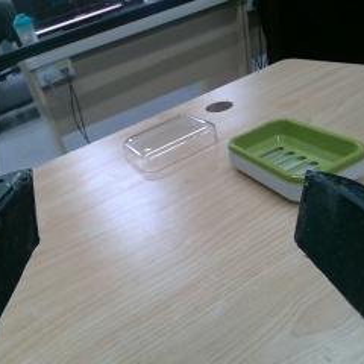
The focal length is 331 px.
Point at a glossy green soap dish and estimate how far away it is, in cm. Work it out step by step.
Location: (297, 152)
Opposite edges: (230, 140), (352, 178)
Span in pixels = sqrt((352 - 230)**2 + (178 - 140)**2) = 128 px
Physical span ~ 13.6 cm
Distance from the camera = focal length * physical span / span in pixels = 331 * 13.6 / 128 = 35.2 cm
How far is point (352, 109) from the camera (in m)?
0.46
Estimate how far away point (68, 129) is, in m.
1.35
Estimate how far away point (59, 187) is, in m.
0.51
